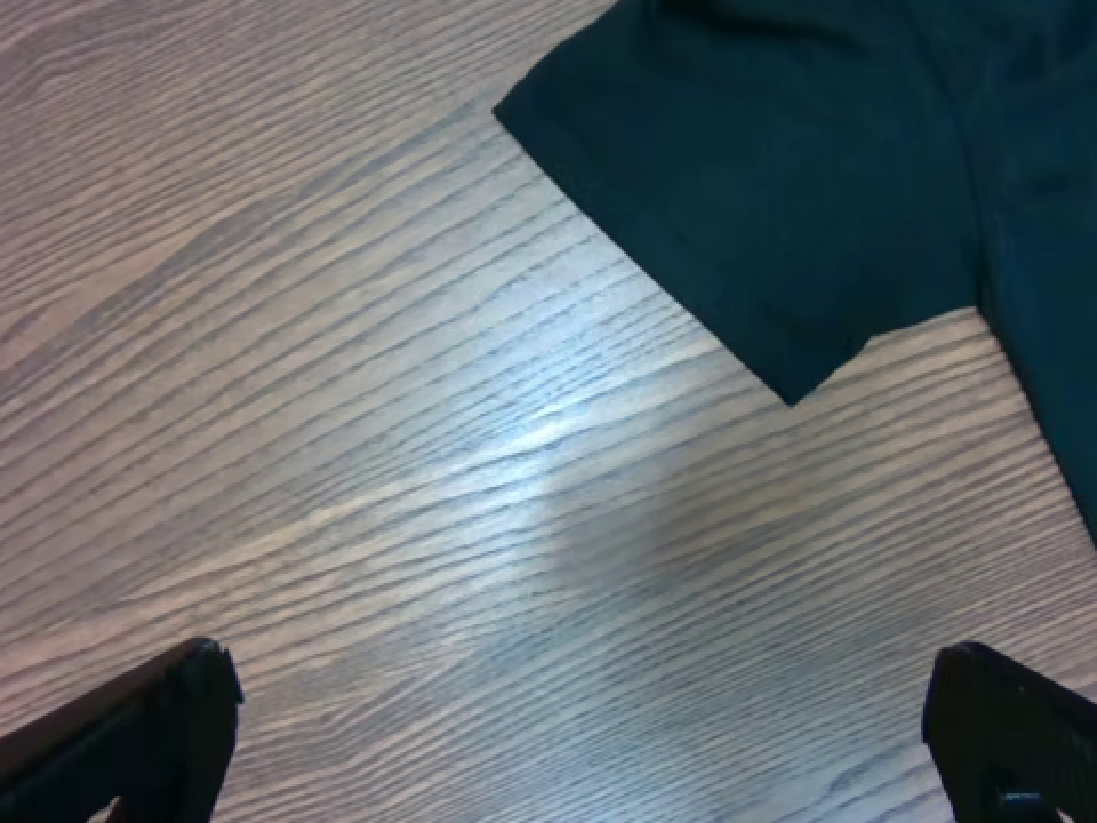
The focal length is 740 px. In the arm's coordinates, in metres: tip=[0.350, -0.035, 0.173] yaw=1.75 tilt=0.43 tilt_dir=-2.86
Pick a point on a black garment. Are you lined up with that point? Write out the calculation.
Black garment: pixel (865, 163)
Going straight down, the gripper lands at: (606, 501)
Error right in the picture ≈ 0.094 m
Error up in the picture ≈ 0.124 m
Picture right, in the arm's axes = (cos(yaw), sin(yaw)) = (cos(1.75), sin(1.75)) = (-0.178, 0.984)
Picture up, in the arm's axes = (-sin(yaw), cos(yaw)) = (-0.984, -0.178)
Move = error right * picture right + error up * picture up = 0.094 * (-0.178, 0.984) + 0.124 * (-0.984, -0.178) = (-0.139, 0.070) m
Goal = tip + move = (0.350, -0.035) + (-0.139, 0.070) = (0.211, 0.035) m
Length of the move = sqrt((-0.139)^2 + 0.070^2) = 0.156 m
Lined up (within 0.02 m)? 0.156 >= 0.02, so no
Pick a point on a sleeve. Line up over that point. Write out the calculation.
Sleeve: pixel (737, 124)
Going straight down, the gripper lands at: (606, 501)
Error right in the picture ≈ 0.047 m
Error up in the picture ≈ 0.139 m
Picture right, in the arm's axes = (cos(yaw), sin(yaw)) = (cos(1.75), sin(1.75)) = (-0.178, 0.984)
Picture up, in the arm's axes = (-sin(yaw), cos(yaw)) = (-0.984, -0.178)
Move = error right * picture right + error up * picture up = 0.047 * (-0.178, 0.984) + 0.139 * (-0.984, -0.178) = (-0.145, 0.022) m
Goal = tip + move = (0.350, -0.035) + (-0.145, 0.022) = (0.205, -0.013) m
Length of the move = sqrt((-0.145)^2 + 0.022^2) = 0.147 m
Lined up to begin with (within 0.02 m)? 0.147 >= 0.02, so no
